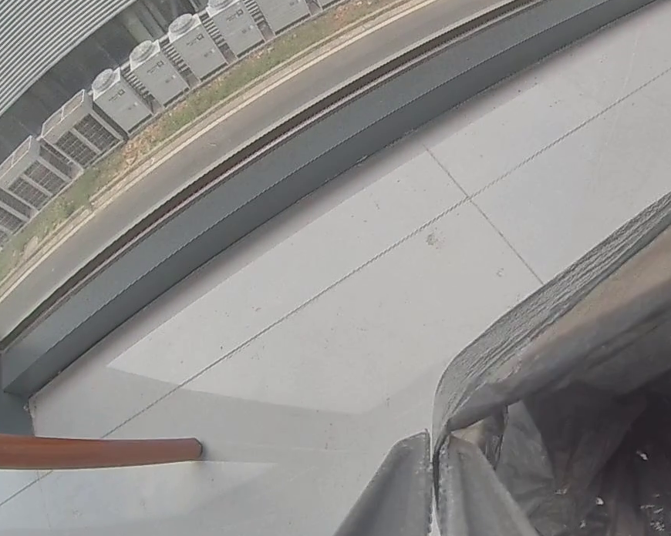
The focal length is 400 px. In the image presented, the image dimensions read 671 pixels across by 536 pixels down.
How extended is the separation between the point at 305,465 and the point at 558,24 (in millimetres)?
683

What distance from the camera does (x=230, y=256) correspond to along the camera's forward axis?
560 mm

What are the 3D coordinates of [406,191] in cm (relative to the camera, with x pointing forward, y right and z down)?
(50.3, 8.9, -9.9)

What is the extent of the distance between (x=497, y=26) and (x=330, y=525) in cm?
69.4

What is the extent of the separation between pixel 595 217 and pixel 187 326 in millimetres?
539

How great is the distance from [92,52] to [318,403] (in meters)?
0.447

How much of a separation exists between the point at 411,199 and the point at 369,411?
0.261m

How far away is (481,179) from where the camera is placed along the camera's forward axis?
1.543 ft

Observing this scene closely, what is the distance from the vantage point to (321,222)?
1.735 ft

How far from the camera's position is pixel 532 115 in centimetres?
47.8

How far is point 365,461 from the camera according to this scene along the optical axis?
399 mm

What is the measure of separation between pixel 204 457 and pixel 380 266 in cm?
31.5

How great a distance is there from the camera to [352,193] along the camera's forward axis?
0.530 metres

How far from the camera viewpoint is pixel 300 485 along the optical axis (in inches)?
16.28

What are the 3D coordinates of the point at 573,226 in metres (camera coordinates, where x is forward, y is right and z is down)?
(0.406, 0.272, -0.046)

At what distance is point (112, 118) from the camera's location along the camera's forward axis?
1.419 feet

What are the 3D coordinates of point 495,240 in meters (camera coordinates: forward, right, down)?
(0.435, 0.183, -0.030)

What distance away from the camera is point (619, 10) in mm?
473
